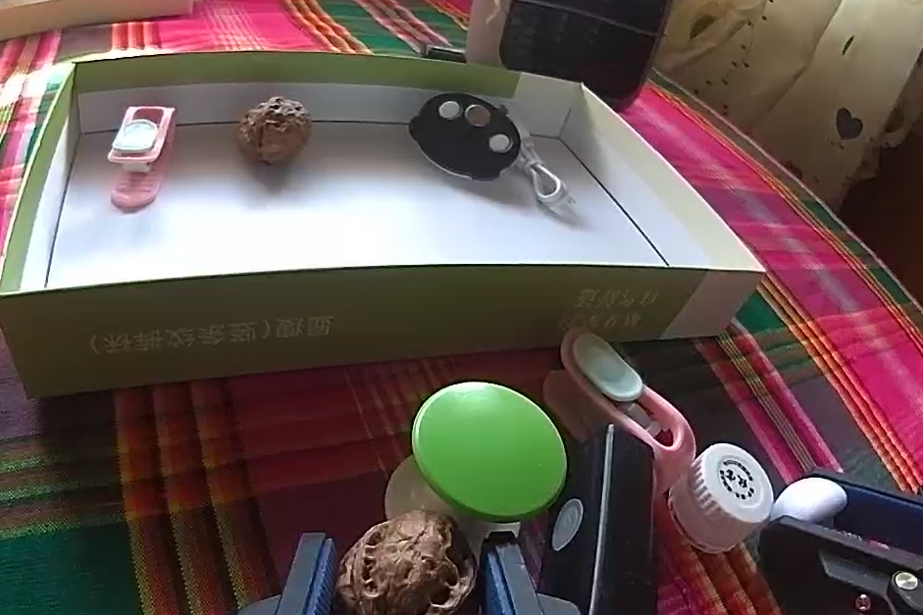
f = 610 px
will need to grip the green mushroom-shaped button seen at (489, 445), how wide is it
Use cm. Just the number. 3.4
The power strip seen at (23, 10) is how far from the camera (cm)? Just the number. 27.8
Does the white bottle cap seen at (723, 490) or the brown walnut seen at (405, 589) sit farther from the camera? white bottle cap
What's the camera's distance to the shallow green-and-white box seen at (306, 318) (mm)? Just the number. 143
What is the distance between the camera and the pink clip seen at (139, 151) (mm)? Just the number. 175
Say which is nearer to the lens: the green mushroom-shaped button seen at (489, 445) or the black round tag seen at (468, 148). green mushroom-shaped button
